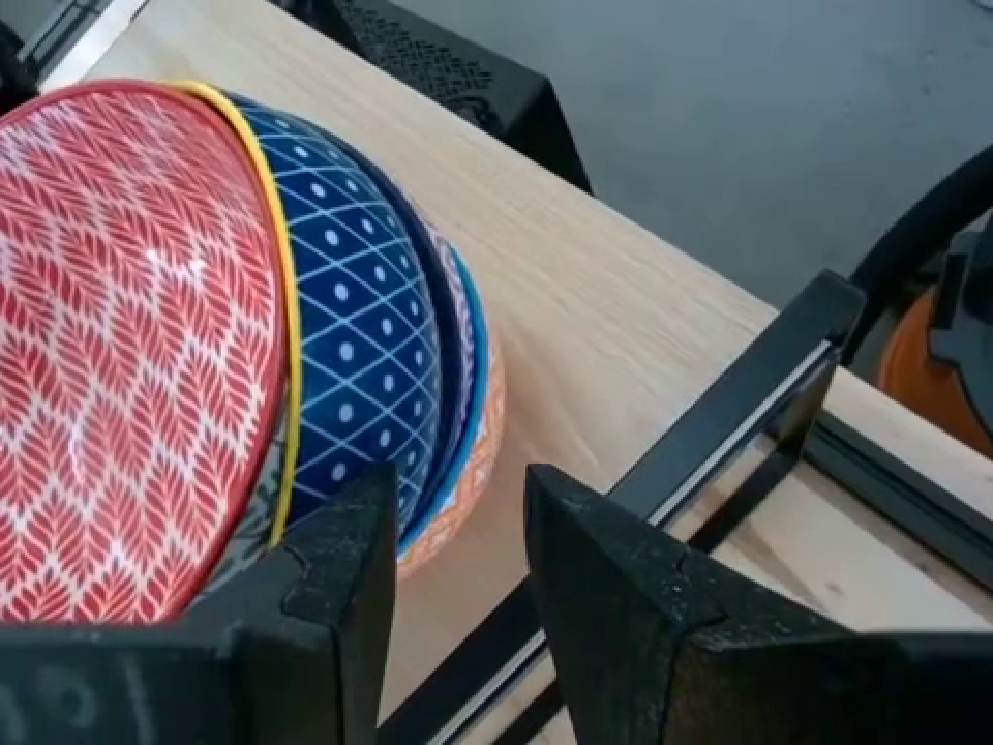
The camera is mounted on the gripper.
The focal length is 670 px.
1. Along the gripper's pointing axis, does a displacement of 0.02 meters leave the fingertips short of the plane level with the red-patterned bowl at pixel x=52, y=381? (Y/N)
Y
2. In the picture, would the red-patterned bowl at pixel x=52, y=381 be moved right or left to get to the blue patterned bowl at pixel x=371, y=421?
right
